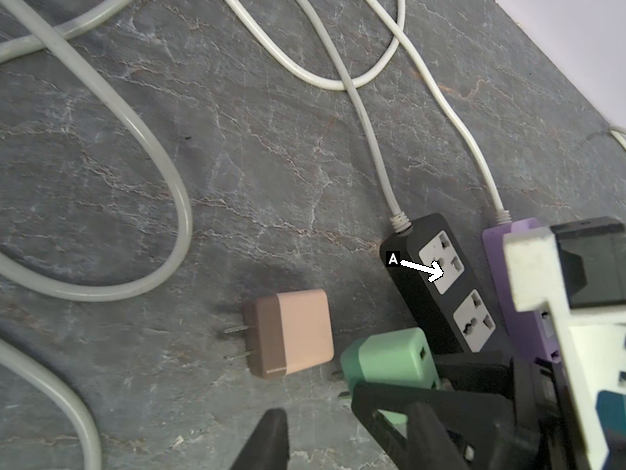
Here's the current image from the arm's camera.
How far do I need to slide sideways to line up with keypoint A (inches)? 3.0 inches right.
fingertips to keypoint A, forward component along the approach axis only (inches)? 6.1 inches.
